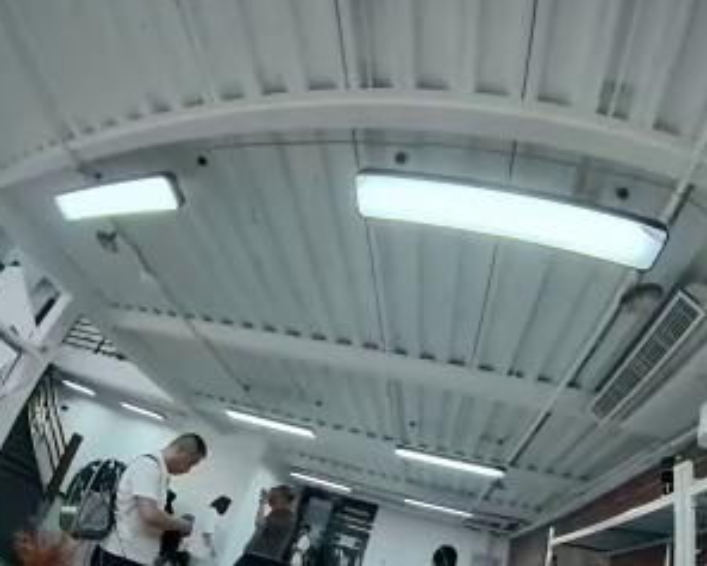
The photo places the spot at (482, 365) at a depth of 2.61 metres.
The photo places the spot at (96, 317) at a depth of 3.85 metres.
The photo places the spot at (574, 312) at a depth of 1.93 metres.
The photo places the spot at (408, 422) at a depth of 3.76 metres.
The photo places the spot at (246, 250) at a depth of 2.61 metres.
The photo places the spot at (124, 514) at a depth of 1.37 metres.
The depth of the spot at (372, 334) is 2.82 metres.
